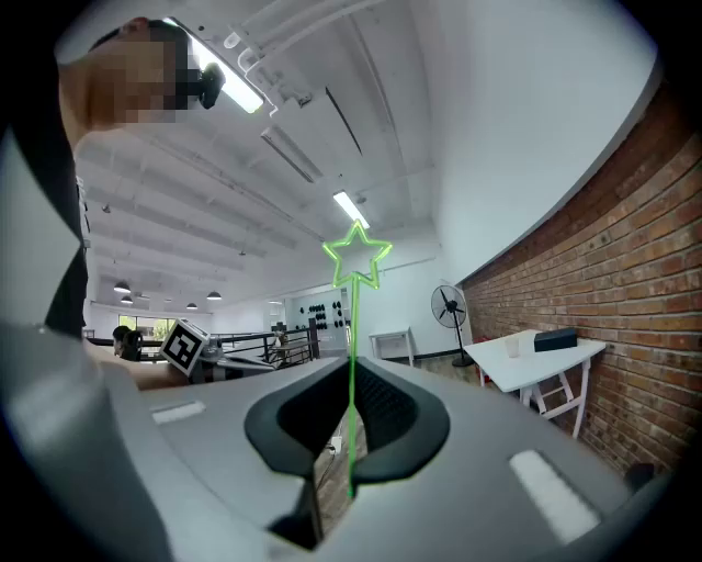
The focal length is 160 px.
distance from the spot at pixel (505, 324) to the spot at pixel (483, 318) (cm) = 75
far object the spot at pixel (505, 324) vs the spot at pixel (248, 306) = spot at pixel (248, 306)
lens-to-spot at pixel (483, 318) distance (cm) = 205
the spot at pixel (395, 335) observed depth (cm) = 311
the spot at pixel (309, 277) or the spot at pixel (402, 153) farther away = spot at pixel (309, 277)
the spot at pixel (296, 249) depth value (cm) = 500
